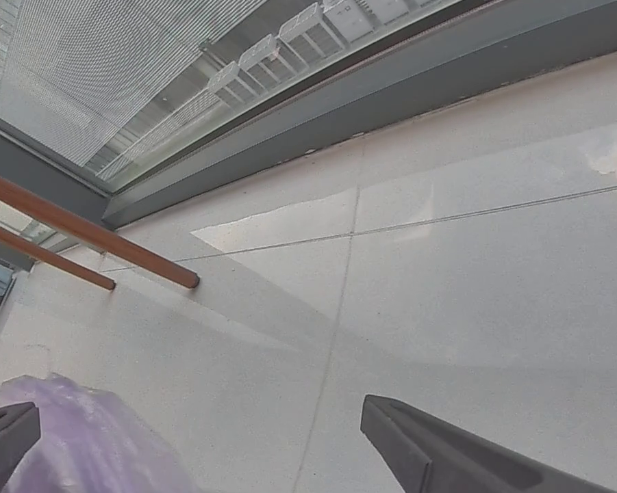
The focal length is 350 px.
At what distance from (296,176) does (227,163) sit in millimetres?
129

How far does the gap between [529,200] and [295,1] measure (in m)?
0.32

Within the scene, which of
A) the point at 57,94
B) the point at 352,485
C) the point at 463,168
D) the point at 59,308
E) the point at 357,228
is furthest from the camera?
the point at 59,308

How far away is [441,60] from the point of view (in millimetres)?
331

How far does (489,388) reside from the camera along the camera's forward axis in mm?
235

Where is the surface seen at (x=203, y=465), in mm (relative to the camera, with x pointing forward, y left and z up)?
(340, 101, -240)

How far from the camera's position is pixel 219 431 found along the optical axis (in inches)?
13.91

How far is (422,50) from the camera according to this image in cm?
35.3

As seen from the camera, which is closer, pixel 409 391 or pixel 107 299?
pixel 409 391

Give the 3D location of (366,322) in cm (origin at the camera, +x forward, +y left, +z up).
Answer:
(32.2, -5.2, -6.7)

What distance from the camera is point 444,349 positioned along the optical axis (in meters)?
0.27

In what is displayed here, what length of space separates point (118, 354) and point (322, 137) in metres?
0.50

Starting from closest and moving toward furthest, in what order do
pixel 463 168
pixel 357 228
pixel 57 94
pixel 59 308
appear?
pixel 463 168 → pixel 357 228 → pixel 57 94 → pixel 59 308

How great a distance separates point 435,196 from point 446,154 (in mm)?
47

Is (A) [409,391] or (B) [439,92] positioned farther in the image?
(B) [439,92]

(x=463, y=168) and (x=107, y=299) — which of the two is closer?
(x=463, y=168)

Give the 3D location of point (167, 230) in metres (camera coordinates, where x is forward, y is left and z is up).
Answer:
(0.657, 0.274, 0.031)

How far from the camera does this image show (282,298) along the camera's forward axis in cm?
39.5

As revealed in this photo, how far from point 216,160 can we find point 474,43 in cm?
39.5

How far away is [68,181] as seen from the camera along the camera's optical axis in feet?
2.53

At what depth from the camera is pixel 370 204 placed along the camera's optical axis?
14.94 inches

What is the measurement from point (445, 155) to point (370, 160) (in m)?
0.09

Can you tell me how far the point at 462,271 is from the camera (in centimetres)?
28.8
